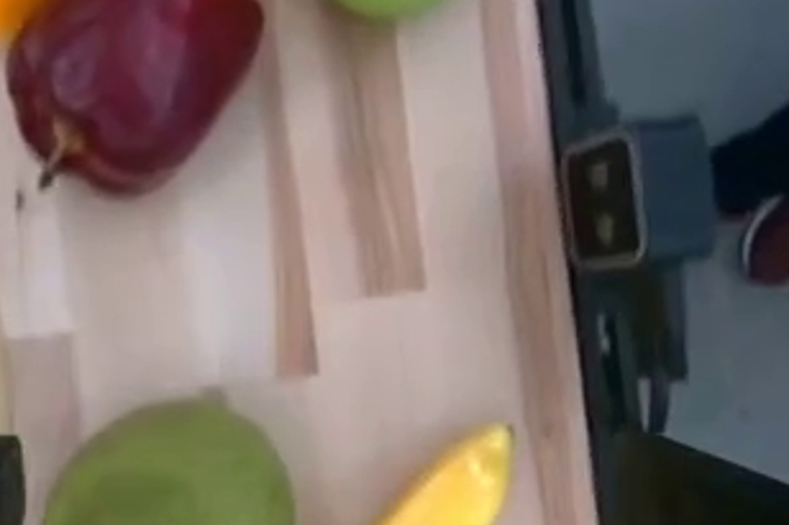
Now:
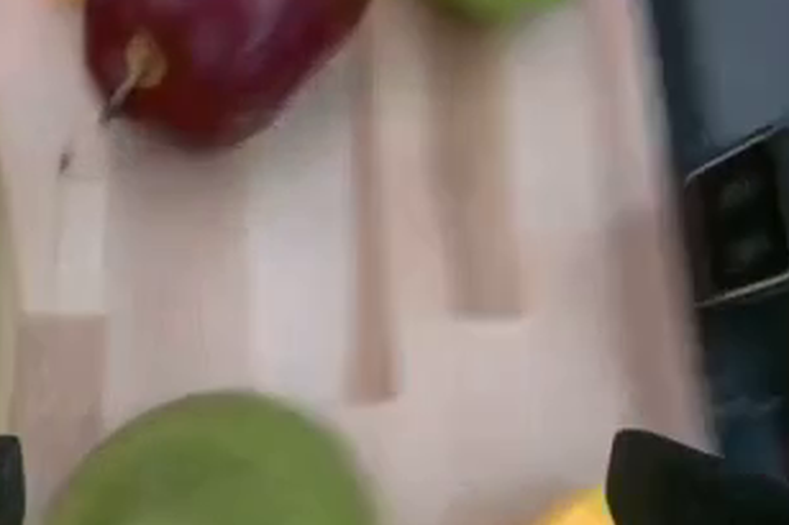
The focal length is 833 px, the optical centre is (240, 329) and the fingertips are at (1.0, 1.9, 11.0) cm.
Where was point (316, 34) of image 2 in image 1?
[216, 81]
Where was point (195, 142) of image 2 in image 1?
[123, 191]
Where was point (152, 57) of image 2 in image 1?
[73, 130]
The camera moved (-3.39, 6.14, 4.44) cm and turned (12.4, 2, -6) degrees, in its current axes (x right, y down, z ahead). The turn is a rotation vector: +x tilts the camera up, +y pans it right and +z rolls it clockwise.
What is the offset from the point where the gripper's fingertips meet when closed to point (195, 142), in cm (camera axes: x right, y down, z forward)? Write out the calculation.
In image 1: (123, 191)
Lens distortion: small
Without the rotation = (123, 191) rotated by (-12.4, -2, 6) degrees = (101, 359)
Parallax in y = 359 - 142 = 217 px
Pixels from centre = 359 - 329 = 30 px
Depth = (focal length · move down - pixels from centre · move ahead) / parallax = (833 · 6.14 - 30 · 4.44) / 217 = (5114.62 - 133.2) / 217 = 4981.42 / 217 = 23.0 cm
Right of the camera = (x - centre x) · depth / focal length = (195 - 240) · 23.0 / 833 = -1.2 cm
Down from the camera = (y - centre y) · depth / focal length = (142 - 329) · 23.0 / 833 = -5.2 cm
From the fingertips = (right, down, depth) - fingertips = (-1.2, -5.2, 23.0) - (1.0, 1.9, 11.0) = (-2.2, -7.1, 12.0) cm
Between the fingers? no
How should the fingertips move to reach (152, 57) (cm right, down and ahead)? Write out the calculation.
In image 1: (73, 130)
Lens distortion: small
Without the rotation = (73, 130) rotated by (-12.4, -2, 6) degrees = (60, 296)
Parallax in y = 296 - 57 = 239 px
Pixels from centre = 296 - 329 = -33 px
Depth = (focal length · move down - pixels from centre · move ahead) / parallax = (833 · 6.14 - (-33) · 4.44) / 239 = (5114.62 - (-146.52)) / 239 = 5261.14 / 239 = 22.0 cm
Right of the camera = (x - centre x) · depth / focal length = (152 - 240) · 22.0 / 833 = -2.3 cm
Down from the camera = (y - centre y) · depth / focal length = (57 - 329) · 22.0 / 833 = -7.2 cm
From the fingertips = (right, down, depth) - fingertips = (-2.3, -7.2, 22.0) - (1.0, 1.9, 11.0) = (-3.3, -9.1, 11.0) cm
Between the fingers? no
